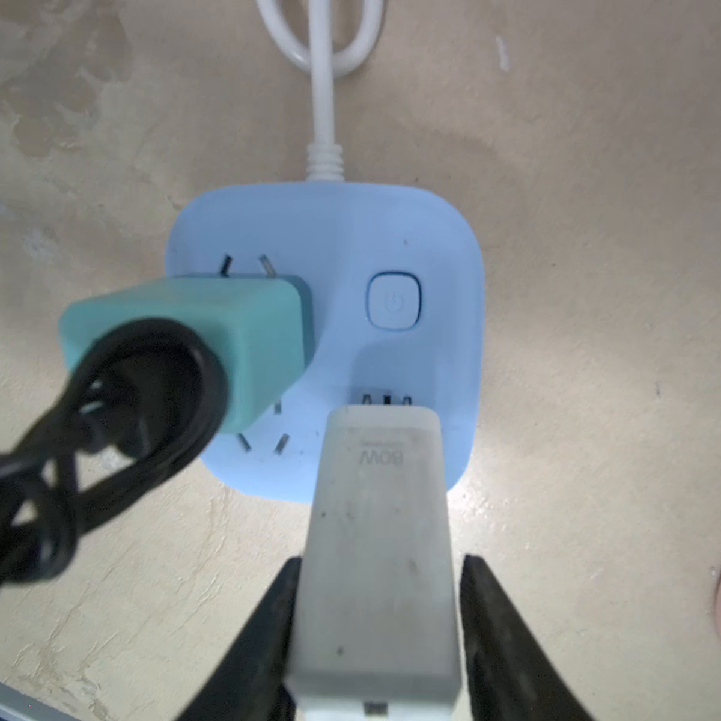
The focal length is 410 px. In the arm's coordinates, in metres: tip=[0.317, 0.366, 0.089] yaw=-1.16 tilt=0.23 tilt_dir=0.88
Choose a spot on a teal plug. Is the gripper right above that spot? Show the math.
Teal plug: pixel (247, 316)
Going straight down, the gripper lands at: (408, 441)
Offset right in the picture ~ -0.029 m
Offset up in the picture ~ 0.059 m
Picture right, in the arm's axes = (cos(yaw), sin(yaw)) = (cos(-1.16), sin(-1.16)) = (0.399, -0.917)
Picture up, in the arm's axes = (-sin(yaw), cos(yaw)) = (0.917, 0.399)
Move = offset right * picture right + offset up * picture up = -0.029 * (0.399, -0.917) + 0.059 * (0.917, 0.399) = (0.043, 0.050) m
New position = tip + move = (0.317, 0.366) + (0.043, 0.050) = (0.360, 0.416) m
Length of the move = sqrt(0.043**2 + 0.050**2) = 0.066 m
Lined up (within 0.02 m)? 0.066 >= 0.02, so no
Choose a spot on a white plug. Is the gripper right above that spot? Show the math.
White plug: pixel (375, 662)
Going straight down, the gripper lands at: (408, 441)
Offset right in the picture ~ 0.000 m
Offset up in the picture ~ 0.013 m, ignoring height (the point only appears below the landing spot because of the viewpoint)
Picture right, in the arm's axes = (cos(yaw), sin(yaw)) = (cos(-1.16), sin(-1.16)) = (0.399, -0.917)
Picture up, in the arm's axes = (-sin(yaw), cos(yaw)) = (0.917, 0.399)
Move = offset right * picture right + offset up * picture up = 0.000 * (0.399, -0.917) + 0.013 * (0.917, 0.399) = (0.012, 0.005) m
New position = tip + move = (0.317, 0.366) + (0.012, 0.005) = (0.329, 0.371) m
Length of the move = sqrt(0.012**2 + 0.005**2) = 0.013 m
Lined up (within 0.02 m)? 0.013 < 0.02, so yes
